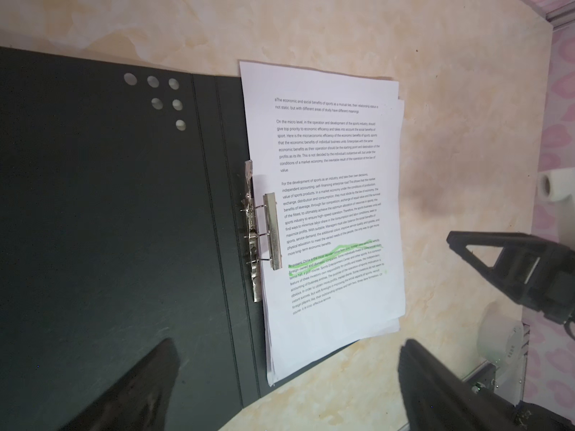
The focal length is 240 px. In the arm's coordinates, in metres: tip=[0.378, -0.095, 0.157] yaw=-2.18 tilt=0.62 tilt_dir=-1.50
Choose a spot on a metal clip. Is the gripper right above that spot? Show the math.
Metal clip: pixel (271, 231)
Spot straight below the gripper: (207, 261)
Error right in the picture ≈ 0.060 m
Error up in the picture ≈ 0.022 m
Picture right, in the arm's axes = (cos(yaw), sin(yaw)) = (cos(-2.18), sin(-2.18)) = (-0.572, -0.820)
Picture up, in the arm's axes = (-sin(yaw), cos(yaw)) = (0.820, -0.572)
Move = error right · picture right + error up · picture up = 0.060 · (-0.572, -0.820) + 0.022 · (0.820, -0.572) = (-0.016, -0.062) m
Goal = tip + move = (0.378, -0.095) + (-0.016, -0.062) = (0.362, -0.157) m
Length of the move = √((-0.016)² + (-0.062)²) = 0.064 m
Lined up (within 0.02 m)? 0.064 ≥ 0.02, so no
